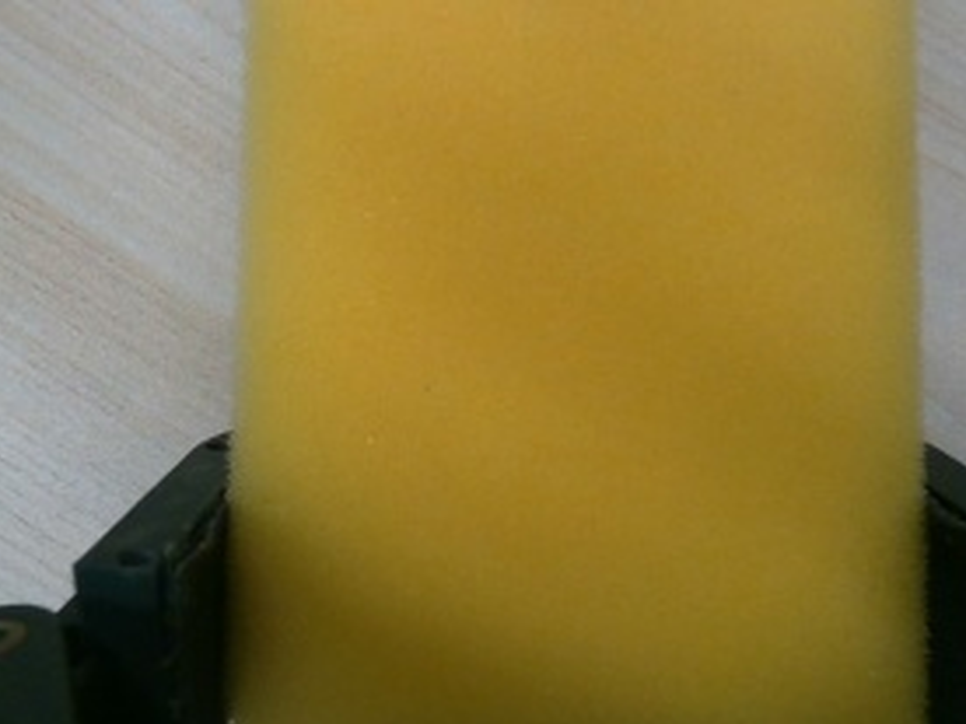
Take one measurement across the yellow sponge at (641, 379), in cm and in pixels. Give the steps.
Actual size ~ 6.8 cm
Edges: (239, 379), (915, 379)
Size in pixels = 915 - 239 = 676 px
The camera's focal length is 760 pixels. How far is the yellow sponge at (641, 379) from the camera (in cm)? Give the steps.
Distance from the camera = focal length * actual size / size in pixels = 760 * 6.8 / 676 = 7.6 cm
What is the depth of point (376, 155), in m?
0.076
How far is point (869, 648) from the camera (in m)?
0.074
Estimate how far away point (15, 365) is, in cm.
11.0
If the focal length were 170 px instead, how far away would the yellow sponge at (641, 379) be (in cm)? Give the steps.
Distance from the camera = focal length * actual size / size in pixels = 170 * 6.8 / 676 = 1.7 cm
